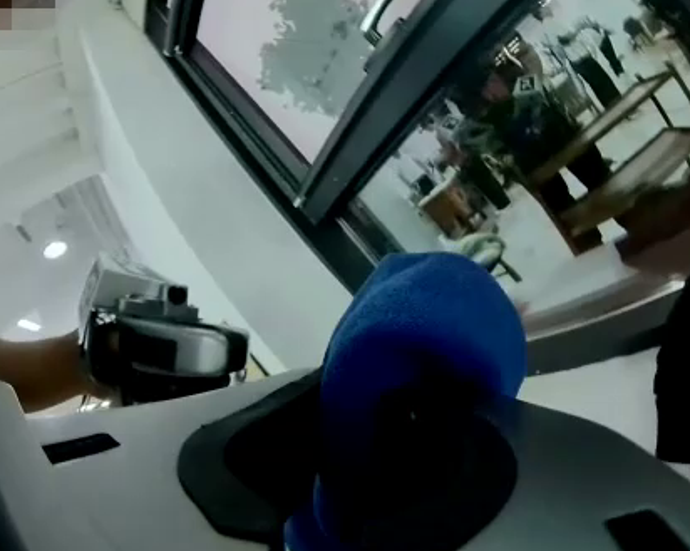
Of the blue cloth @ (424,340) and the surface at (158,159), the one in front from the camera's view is the blue cloth @ (424,340).
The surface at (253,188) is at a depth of 635 millimeters.
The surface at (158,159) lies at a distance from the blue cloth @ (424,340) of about 753 millimeters.
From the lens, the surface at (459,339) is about 76 millimeters away.
